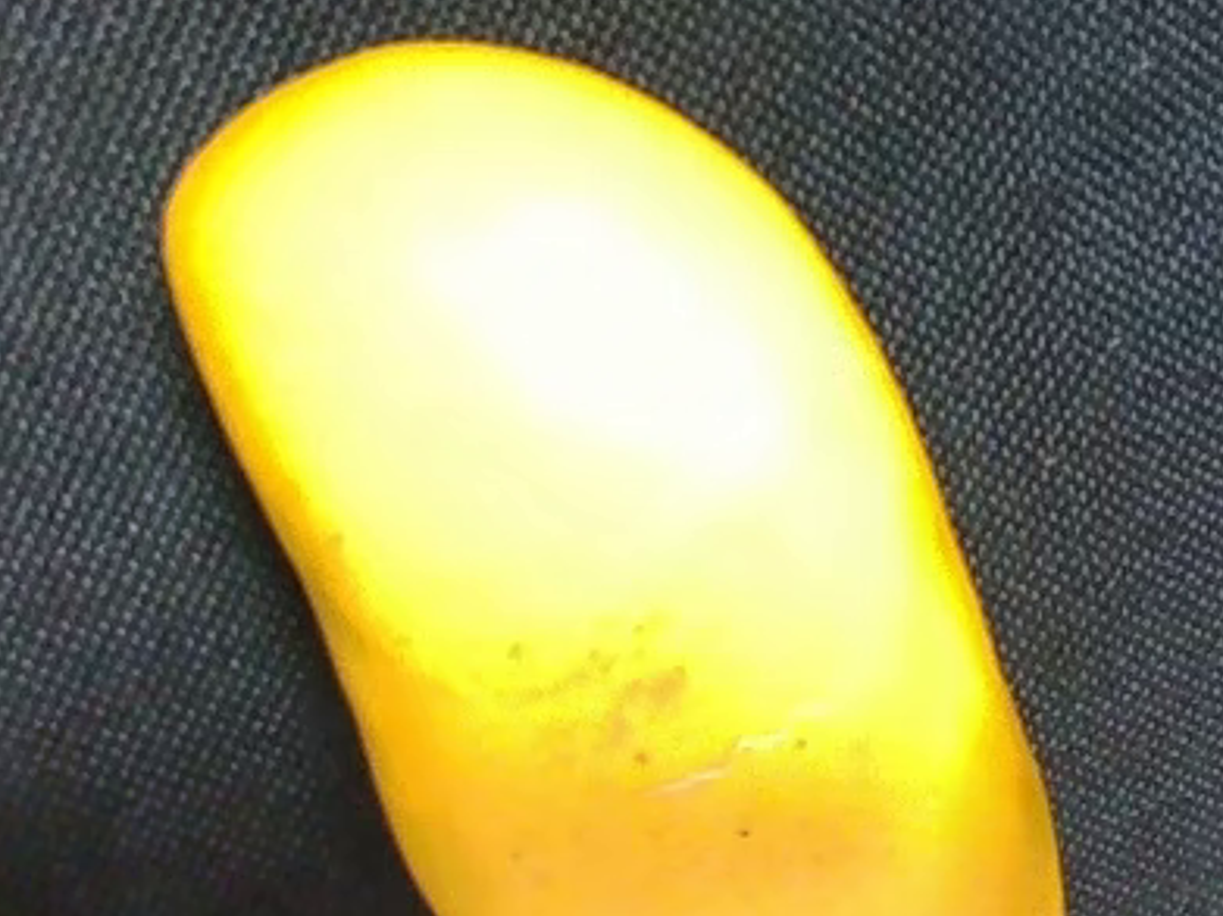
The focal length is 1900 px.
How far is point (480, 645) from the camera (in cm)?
15.8
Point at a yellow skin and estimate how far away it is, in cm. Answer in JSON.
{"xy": [558, 404], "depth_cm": 15.4}
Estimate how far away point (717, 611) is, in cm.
15.8
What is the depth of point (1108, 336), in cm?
21.5
